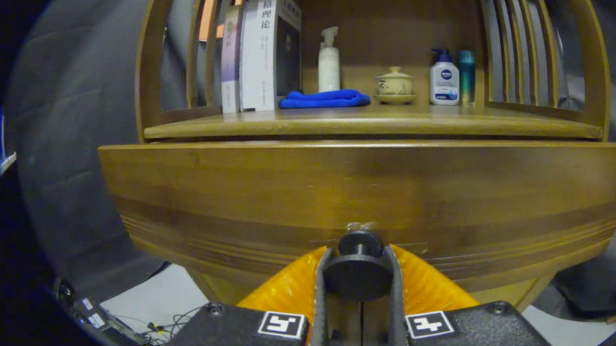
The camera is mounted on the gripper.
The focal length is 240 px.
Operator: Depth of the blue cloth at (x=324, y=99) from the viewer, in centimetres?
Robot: 37.8 cm
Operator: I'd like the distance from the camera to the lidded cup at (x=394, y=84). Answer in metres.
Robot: 0.395 m
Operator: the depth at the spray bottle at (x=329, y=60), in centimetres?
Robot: 44.0 cm
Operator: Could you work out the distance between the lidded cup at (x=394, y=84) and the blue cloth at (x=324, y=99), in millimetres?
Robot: 138 mm
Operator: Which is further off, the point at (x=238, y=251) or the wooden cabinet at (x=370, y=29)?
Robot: The wooden cabinet at (x=370, y=29)
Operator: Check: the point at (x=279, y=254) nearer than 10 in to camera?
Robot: Yes
